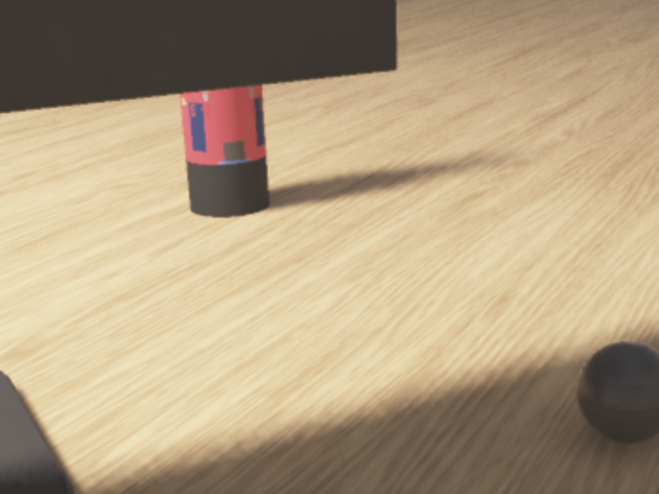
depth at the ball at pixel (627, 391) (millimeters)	429
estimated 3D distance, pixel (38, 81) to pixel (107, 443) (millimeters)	156
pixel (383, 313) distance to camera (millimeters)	610
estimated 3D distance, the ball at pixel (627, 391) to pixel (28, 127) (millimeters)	872
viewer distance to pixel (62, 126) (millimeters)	1168
